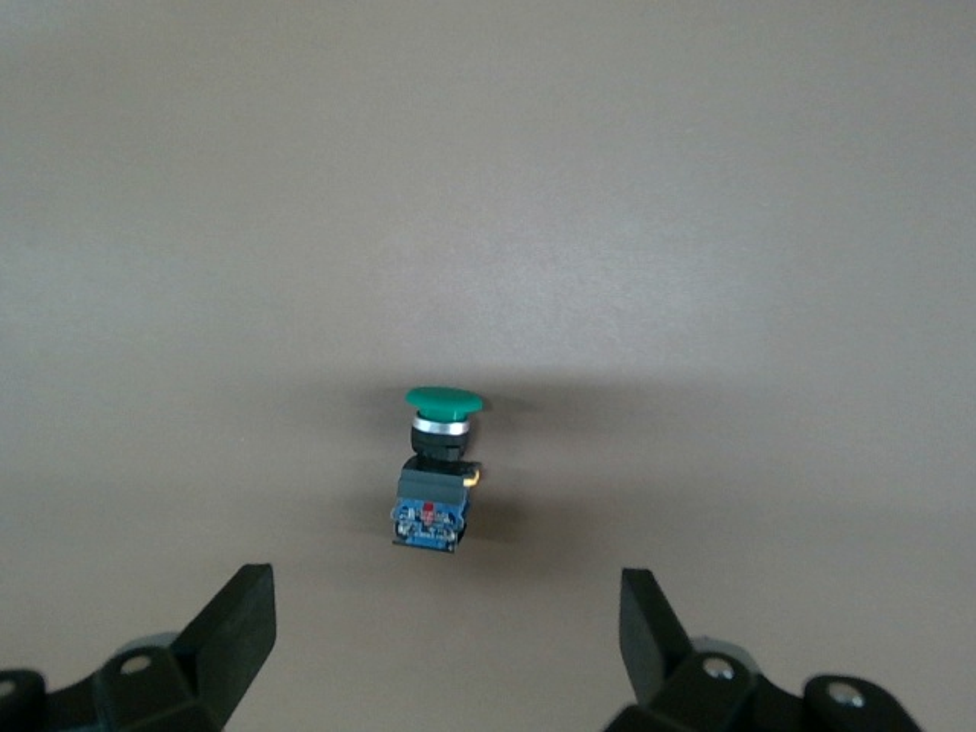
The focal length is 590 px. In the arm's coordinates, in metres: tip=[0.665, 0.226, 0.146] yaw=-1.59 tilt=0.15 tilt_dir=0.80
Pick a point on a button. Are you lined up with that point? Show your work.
Button: pixel (441, 464)
Where the gripper would land: (500, 473)
Offset right in the image: about -0.028 m
Offset up in the image: about 0.008 m
Image right, in the arm's axes = (cos(yaw), sin(yaw)) = (cos(-1.59), sin(-1.59)) = (-0.019, -1.000)
Image up, in the arm's axes = (-sin(yaw), cos(yaw)) = (1.000, -0.019)
Move = offset right * image right + offset up * image up = -0.028 * (-0.019, -1.000) + 0.008 * (1.000, -0.019) = (0.009, 0.028) m
Goal = tip + move = (0.665, 0.226) + (0.009, 0.028) = (0.674, 0.254) m
Length of the move = sqrt(0.009^2 + 0.028^2) = 0.029 m
Lined up (within 0.02 m)? 0.029 >= 0.02, so no
